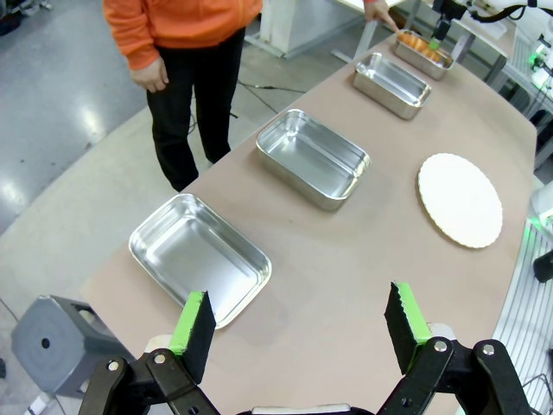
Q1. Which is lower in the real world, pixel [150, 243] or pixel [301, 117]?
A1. pixel [150, 243]

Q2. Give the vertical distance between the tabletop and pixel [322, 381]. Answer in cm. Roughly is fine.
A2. approx. 0 cm

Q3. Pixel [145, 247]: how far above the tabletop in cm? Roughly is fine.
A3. approx. 2 cm

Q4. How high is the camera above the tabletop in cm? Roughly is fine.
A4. approx. 46 cm

